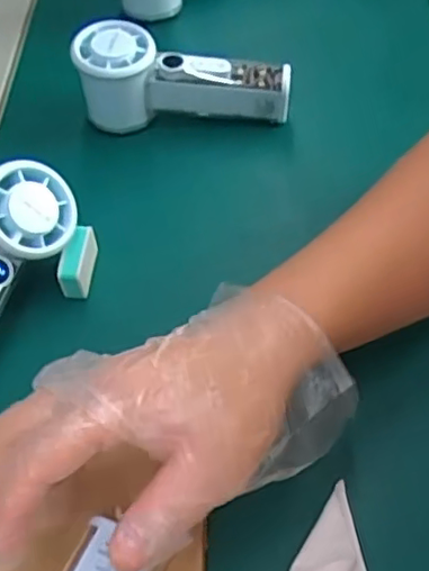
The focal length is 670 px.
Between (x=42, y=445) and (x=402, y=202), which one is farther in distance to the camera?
(x=402, y=202)

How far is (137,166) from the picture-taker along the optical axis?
0.544m

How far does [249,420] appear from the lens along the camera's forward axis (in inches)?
10.62

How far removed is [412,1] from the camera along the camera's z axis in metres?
0.619

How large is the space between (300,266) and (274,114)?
7.78 inches

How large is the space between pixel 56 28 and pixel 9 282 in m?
0.293

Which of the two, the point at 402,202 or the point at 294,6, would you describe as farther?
the point at 294,6

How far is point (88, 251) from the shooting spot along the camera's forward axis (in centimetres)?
42.4

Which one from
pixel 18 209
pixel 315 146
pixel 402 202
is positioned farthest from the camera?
pixel 315 146

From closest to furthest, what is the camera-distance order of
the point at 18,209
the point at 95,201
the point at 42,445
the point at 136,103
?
the point at 42,445 < the point at 18,209 < the point at 136,103 < the point at 95,201

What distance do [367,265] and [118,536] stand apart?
170 mm

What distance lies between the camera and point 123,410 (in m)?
0.261

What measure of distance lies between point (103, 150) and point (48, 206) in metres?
0.133

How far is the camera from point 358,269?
326 millimetres

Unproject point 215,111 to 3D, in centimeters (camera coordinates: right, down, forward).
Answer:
(0.1, -12.8, 50.2)

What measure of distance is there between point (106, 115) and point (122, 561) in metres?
0.332

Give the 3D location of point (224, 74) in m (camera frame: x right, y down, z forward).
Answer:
(0.008, -0.150, 0.484)

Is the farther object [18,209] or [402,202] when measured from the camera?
[18,209]

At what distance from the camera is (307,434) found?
0.281 m

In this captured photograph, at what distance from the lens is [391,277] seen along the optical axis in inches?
13.31

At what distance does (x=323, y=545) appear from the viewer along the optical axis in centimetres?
32.9

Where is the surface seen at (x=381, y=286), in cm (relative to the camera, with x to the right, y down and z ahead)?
(8.5, 0.0, 33.6)

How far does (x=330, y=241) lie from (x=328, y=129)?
0.302 meters
